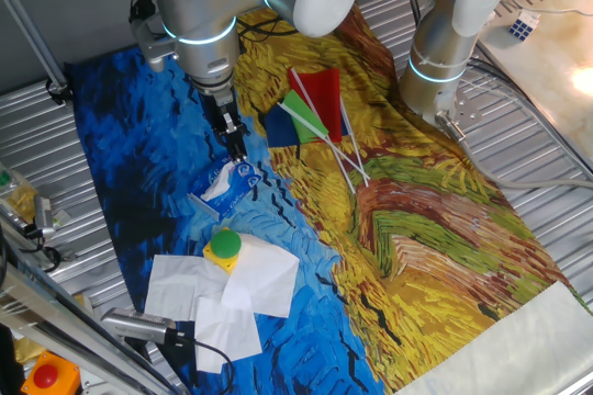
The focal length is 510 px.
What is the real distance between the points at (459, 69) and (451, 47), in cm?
8.0
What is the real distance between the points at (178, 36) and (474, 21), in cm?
56.0
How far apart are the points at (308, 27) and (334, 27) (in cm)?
4.9
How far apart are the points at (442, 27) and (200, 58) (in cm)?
50.0
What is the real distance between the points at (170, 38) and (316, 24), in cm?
22.0
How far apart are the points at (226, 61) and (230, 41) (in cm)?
3.3
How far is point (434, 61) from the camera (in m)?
1.04
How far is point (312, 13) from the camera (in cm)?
62.1
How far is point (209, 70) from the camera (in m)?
0.73
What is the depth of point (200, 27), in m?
0.66
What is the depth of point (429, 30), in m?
1.00
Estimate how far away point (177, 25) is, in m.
0.66
